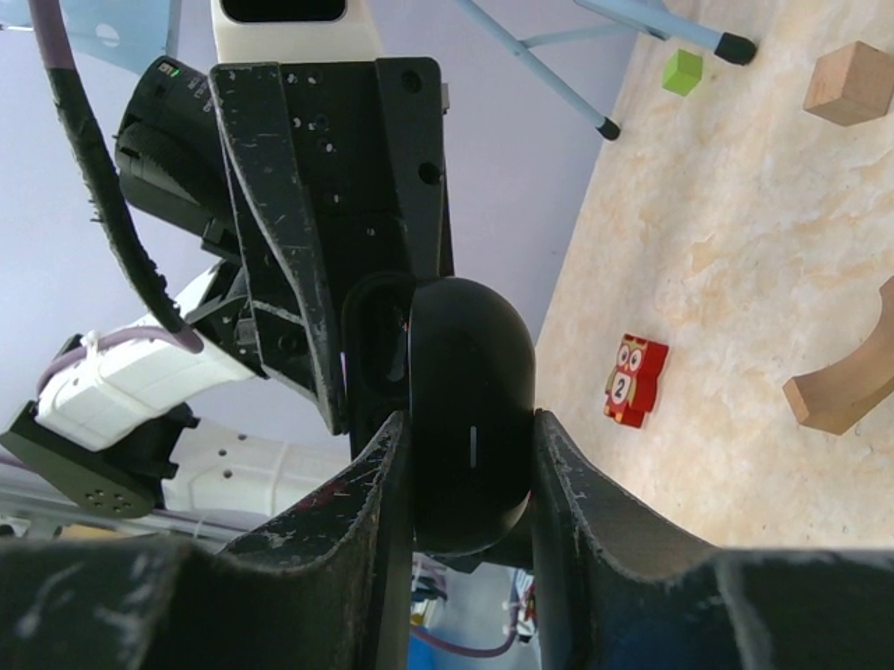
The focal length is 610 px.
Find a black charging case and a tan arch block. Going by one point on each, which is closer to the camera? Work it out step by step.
Black charging case: at (468, 398), depth ~ 12.4 cm
Tan arch block: at (880, 356), depth ~ 27.0 cm
Depths: 12.4 < 27.0
Closer to the camera: black charging case
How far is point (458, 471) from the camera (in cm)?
12.5
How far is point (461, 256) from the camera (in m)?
0.801
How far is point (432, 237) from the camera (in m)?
0.189
